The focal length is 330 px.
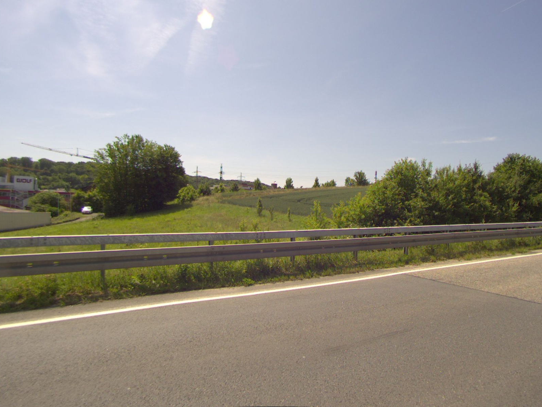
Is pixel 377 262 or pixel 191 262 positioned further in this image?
pixel 377 262

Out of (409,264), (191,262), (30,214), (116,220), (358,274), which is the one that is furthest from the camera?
(30,214)

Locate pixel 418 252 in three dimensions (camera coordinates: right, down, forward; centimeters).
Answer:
(442, 142, 996)

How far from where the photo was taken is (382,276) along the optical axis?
734 centimetres

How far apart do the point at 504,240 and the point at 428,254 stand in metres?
4.84

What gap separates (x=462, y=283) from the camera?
658 cm

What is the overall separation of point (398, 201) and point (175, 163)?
192 feet

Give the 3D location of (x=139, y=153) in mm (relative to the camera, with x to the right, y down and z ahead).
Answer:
(-29506, -10777, 75109)

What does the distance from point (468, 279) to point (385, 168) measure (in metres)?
23.9

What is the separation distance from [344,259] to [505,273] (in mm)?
3651

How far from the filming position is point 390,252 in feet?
32.3

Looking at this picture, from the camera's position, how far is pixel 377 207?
28.4 m

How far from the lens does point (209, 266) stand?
680cm

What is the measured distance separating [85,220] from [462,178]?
60.2m

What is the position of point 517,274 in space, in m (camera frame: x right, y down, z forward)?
(5.73, 1.59, 7.69)

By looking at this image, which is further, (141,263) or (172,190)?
(172,190)

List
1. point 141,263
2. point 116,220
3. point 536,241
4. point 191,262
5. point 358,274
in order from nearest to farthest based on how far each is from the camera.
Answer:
point 141,263 → point 191,262 → point 358,274 → point 536,241 → point 116,220

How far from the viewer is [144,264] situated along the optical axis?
5.88 metres

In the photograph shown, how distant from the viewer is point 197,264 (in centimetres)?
675

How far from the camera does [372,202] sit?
26.9 meters

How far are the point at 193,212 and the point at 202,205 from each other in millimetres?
7751

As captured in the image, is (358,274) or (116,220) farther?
(116,220)

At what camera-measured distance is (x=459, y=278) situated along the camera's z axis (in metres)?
7.09
